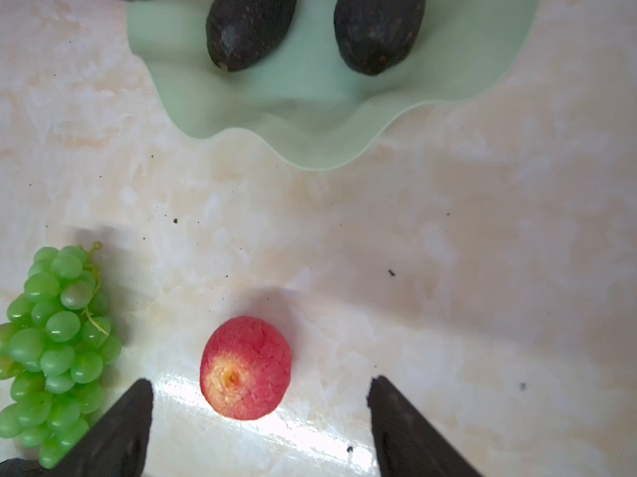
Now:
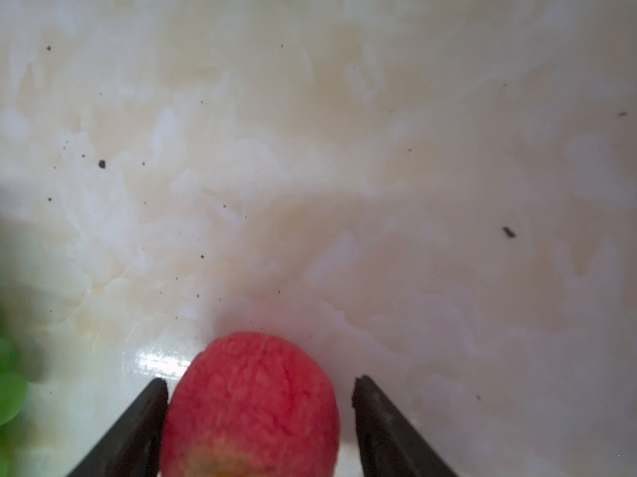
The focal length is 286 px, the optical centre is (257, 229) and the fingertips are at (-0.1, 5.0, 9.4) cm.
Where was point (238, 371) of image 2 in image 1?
[239, 328]
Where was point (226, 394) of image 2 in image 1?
[233, 336]
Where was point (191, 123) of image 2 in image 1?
[226, 202]
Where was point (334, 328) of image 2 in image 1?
[297, 322]
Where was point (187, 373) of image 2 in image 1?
[216, 331]
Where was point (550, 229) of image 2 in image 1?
[413, 272]
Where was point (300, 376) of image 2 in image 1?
[269, 335]
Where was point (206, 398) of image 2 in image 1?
[224, 338]
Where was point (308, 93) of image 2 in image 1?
[289, 191]
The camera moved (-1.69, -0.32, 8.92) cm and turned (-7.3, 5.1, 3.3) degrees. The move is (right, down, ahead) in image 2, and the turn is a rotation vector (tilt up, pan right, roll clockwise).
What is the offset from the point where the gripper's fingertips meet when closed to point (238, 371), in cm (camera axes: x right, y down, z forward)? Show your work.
Match in image 1: (239, 328)
Lens distortion: small
Corrected for the turn = (239, 328) rotated by (7.3, -5.1, -3.3) degrees = (219, 291)
Disparity in y = 291 - 371 = -80 px
Pixels from centre = 291 - 229 = 62 px
Depth = (focal length · move down - pixels from centre · move ahead) / disparity = (286 · (-0.32) - 62 · 8.92) / (-80) = (-91.52 - 553.04) / (-80) = -644.56 / (-80) = 8.1 cm
Right of the camera ≈ -0.5 cm
Down from the camera ≈ 3.7 cm
Offset = (right, down, depth) - fingertips = (-0.5, 3.7, 8.1) - (-0.1, 5.0, 9.4) = (-0.4, -1.3, -1.3) cm
Would the fingertips close on that exact spot? maybe
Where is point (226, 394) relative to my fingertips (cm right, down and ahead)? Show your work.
Match in image 1: (233, 336)
Lens distortion: small
Corrected for the turn = (233, 336) rotated by (7.3, -5.1, -3.3) degrees = (214, 299)
Disparity in y = 299 - 394 = -95 px
Pixels from centre = 299 - 229 = 70 px
Depth = (focal length · move down - pixels from centre · move ahead) / disparity = (286 · (-0.32) - 70 · 8.92) / (-95) = (-91.52 - 624.4) / (-95) = -715.92 / (-95) = 7.5 cm
Right of the camera ≈ -0.8 cm
Down from the camera ≈ 4.1 cm
Offset = (right, down, depth) - fingertips = (-0.8, 4.1, 7.5) - (-0.1, 5.0, 9.4) = (-0.7, -0.9, -1.9) cm
Would the fingertips close on that exact spot? maybe
